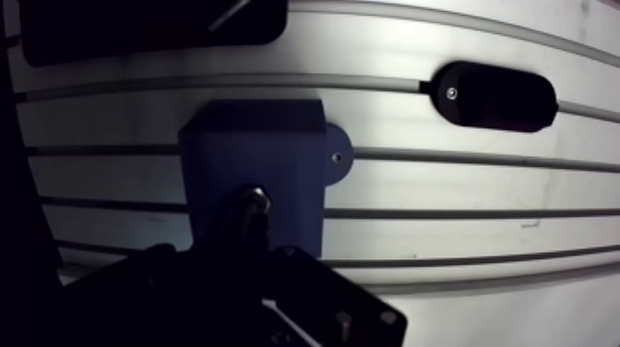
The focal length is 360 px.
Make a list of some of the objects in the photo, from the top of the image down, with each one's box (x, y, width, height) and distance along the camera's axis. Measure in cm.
black rectangular object: [20, 0, 268, 66]; 18.6 cm
black oval plastic part: [423, 62, 135, 70]; 21.3 cm

